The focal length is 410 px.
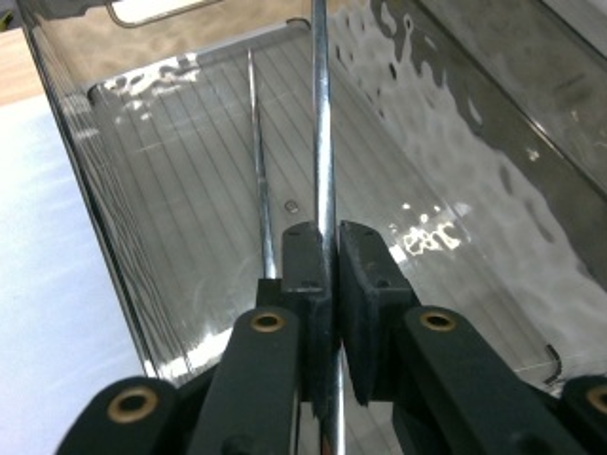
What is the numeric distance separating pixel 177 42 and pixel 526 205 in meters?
0.21

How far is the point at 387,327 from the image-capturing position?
0.242 feet

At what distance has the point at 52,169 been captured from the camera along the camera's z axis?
0.22m

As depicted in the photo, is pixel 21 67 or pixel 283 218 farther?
pixel 21 67

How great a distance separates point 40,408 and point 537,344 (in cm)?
21.9

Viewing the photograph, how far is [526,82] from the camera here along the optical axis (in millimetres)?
201

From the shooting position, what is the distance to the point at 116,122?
0.23 m

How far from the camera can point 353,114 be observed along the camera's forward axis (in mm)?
243

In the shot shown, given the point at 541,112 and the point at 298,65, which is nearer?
the point at 541,112

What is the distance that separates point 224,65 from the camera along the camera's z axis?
0.26 metres

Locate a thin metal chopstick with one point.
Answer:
[323, 114]

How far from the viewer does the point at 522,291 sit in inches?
7.57

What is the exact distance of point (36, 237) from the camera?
0.20 m

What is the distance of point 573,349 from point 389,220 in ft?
0.33

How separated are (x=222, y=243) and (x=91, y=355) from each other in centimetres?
7.6

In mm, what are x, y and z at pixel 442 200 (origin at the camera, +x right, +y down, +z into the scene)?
(73, -14, 218)

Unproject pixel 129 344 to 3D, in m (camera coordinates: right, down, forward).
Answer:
(-0.078, 0.052, 0.181)

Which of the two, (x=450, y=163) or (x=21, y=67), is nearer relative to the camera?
(x=450, y=163)
